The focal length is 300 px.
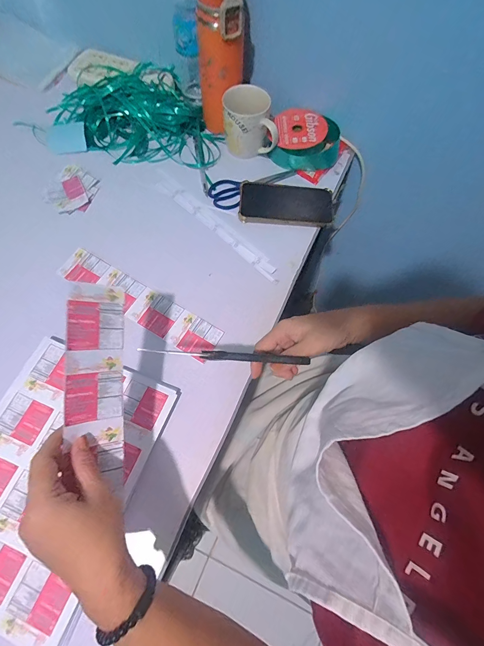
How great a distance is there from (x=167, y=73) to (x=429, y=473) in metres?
0.82

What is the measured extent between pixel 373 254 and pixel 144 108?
647mm

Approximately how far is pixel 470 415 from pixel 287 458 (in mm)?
191

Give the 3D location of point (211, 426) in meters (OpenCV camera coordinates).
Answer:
(-0.044, 0.146, 0.425)

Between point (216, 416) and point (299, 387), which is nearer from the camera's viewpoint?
point (216, 416)

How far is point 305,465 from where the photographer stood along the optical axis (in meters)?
0.30

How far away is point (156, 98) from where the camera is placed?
597 mm

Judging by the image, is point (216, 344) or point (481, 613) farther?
point (216, 344)

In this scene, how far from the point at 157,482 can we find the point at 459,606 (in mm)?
319

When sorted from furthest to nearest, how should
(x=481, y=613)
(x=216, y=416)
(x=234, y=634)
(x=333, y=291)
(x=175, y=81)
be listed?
(x=333, y=291)
(x=175, y=81)
(x=216, y=416)
(x=234, y=634)
(x=481, y=613)

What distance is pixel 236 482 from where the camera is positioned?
509mm

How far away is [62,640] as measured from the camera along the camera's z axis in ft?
1.06

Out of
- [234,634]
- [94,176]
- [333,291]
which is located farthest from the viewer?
[333,291]

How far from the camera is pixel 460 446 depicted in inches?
8.75

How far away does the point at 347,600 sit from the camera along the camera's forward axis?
18.6 centimetres

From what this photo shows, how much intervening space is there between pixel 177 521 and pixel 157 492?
1.65 inches

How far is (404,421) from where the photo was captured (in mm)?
227

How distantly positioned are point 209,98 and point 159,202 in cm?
22.0

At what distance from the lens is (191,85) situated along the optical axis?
618 mm

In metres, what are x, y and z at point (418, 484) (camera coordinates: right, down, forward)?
(0.132, 0.121, 0.226)

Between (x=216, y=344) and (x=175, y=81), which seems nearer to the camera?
(x=216, y=344)

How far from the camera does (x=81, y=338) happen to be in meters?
0.31

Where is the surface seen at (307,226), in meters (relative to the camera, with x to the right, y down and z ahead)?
(0.116, -0.170, 0.534)
